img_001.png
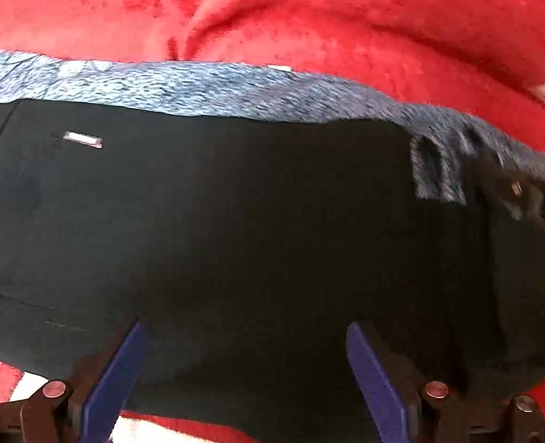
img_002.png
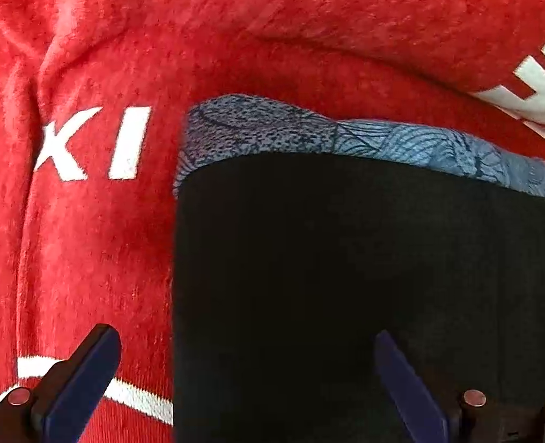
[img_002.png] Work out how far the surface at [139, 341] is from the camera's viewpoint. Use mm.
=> about 152 millimeters
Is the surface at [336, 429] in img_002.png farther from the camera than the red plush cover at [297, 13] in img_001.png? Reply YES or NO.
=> NO
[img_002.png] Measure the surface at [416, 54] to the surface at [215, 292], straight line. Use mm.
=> about 198 millimeters
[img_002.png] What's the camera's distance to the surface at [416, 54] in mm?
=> about 190 millimeters
